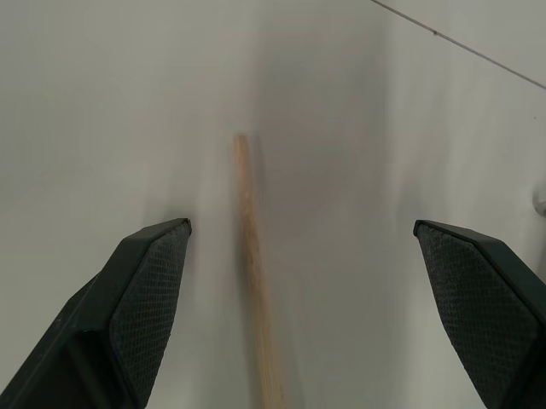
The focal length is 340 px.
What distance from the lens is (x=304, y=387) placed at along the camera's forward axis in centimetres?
10.5

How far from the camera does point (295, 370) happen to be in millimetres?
105

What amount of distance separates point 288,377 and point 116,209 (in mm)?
73

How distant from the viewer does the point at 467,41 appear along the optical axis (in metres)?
0.145

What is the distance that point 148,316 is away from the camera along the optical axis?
7.0 cm

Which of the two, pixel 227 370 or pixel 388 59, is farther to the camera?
pixel 388 59

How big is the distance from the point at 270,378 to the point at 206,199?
59 mm

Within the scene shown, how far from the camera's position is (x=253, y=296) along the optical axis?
4.12 inches

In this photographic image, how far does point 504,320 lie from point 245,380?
0.234ft

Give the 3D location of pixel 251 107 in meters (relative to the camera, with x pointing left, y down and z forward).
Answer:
(0.007, -0.033, 0.113)

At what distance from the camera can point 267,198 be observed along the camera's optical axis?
110 millimetres

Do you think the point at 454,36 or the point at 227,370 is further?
the point at 454,36

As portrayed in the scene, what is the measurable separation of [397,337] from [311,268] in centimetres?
3.9

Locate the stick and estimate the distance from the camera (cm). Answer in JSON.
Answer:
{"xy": [252, 272], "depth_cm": 10.5}

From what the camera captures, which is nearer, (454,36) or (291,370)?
(291,370)

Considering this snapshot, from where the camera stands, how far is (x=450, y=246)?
0.083 meters

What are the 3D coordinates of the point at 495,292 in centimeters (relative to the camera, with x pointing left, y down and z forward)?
(-4.3, 1.7, 6.5)

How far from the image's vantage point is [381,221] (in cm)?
12.0
